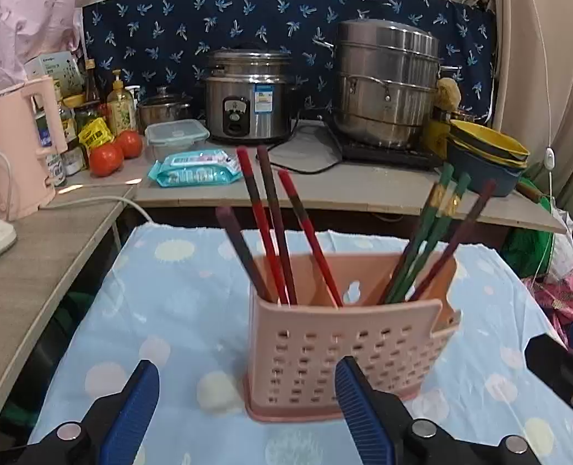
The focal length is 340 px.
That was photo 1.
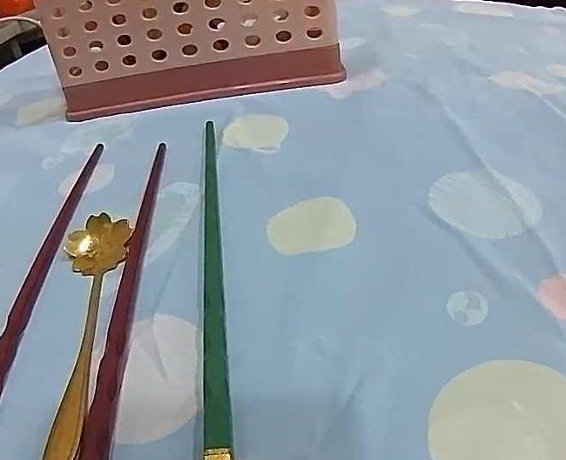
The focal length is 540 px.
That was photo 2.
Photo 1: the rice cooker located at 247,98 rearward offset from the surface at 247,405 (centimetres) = 52.7
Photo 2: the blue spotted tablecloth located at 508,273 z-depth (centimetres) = 17.3
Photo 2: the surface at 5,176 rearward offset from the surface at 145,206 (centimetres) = 6.3
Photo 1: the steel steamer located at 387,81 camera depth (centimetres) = 72.2
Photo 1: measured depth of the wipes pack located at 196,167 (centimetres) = 65.8
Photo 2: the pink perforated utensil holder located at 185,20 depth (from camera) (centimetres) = 31.0
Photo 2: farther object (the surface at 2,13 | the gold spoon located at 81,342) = surface at 2,13
